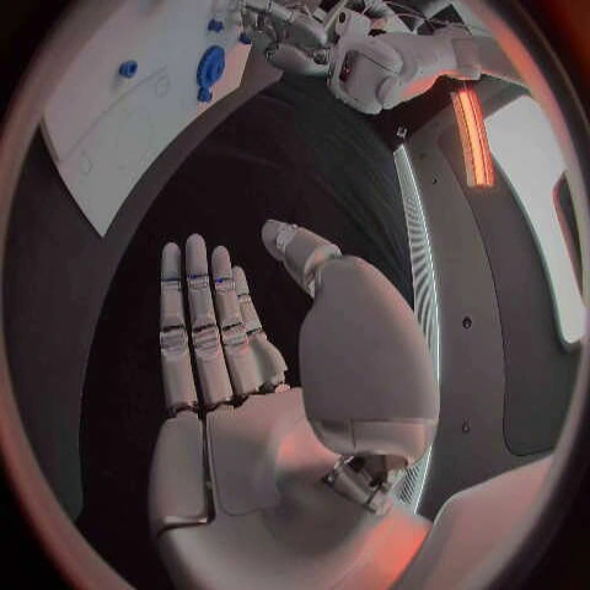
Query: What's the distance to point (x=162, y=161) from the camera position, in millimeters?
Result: about 190 millimeters
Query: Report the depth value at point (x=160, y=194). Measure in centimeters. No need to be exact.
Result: about 23 centimeters
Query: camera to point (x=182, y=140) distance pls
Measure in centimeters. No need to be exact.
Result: about 21 centimeters
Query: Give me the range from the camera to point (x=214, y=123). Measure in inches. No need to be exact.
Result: about 11 inches
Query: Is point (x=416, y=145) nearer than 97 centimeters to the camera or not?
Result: no
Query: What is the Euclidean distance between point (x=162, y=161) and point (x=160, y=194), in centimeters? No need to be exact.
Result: about 6 centimeters
